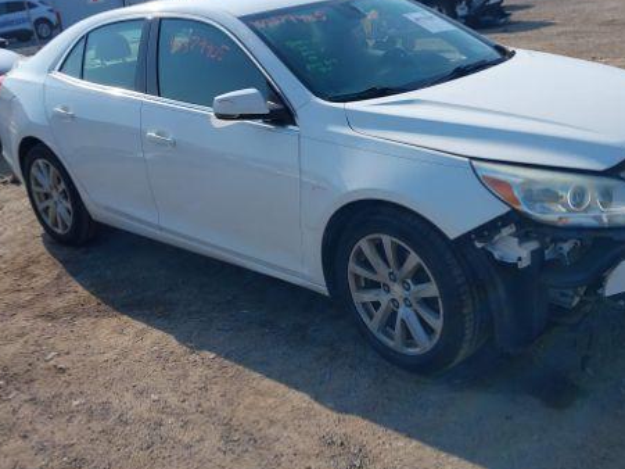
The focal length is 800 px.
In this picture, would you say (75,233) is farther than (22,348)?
Yes

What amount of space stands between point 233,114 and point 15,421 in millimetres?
1775

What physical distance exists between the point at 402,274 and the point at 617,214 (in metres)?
0.96

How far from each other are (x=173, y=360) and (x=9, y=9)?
2581 cm

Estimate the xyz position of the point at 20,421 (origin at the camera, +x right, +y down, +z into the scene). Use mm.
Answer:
(-1375, 876, 3897)

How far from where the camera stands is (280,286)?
492cm

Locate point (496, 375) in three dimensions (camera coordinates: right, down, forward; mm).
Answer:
(859, 655, 3723)

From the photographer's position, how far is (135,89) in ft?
15.7

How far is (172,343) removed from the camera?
443cm

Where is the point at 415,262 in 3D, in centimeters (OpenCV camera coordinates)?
(45, 13, 353)

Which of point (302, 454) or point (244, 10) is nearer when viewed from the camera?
point (302, 454)

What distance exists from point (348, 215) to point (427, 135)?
0.54 meters

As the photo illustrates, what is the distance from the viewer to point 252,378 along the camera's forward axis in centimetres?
400

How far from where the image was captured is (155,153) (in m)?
4.62

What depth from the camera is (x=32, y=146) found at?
5783 millimetres

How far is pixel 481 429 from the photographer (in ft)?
11.1

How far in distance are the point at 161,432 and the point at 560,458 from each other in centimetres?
173

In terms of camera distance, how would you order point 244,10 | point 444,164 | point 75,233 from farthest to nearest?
1. point 75,233
2. point 244,10
3. point 444,164

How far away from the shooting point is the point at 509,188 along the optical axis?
323 cm

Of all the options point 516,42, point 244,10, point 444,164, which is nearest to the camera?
point 444,164

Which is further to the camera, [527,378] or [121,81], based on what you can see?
[121,81]

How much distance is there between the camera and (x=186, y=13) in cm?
459

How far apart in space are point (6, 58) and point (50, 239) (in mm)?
4897
